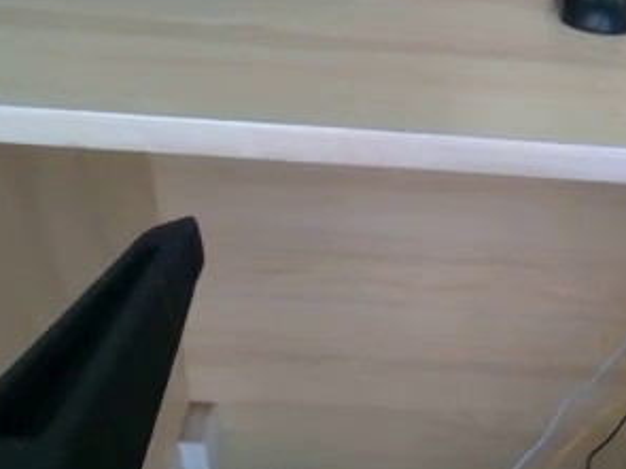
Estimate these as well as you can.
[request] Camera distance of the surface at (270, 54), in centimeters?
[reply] Approximately 40 cm.
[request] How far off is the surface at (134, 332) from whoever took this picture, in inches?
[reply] 4 in from the camera.
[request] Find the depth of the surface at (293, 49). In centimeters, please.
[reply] Looks like 41 cm.
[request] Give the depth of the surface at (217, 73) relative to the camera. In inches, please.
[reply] Close to 15 in.
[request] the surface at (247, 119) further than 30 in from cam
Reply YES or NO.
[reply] NO
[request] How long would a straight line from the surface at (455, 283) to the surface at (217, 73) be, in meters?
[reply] I'd say 0.63 m.
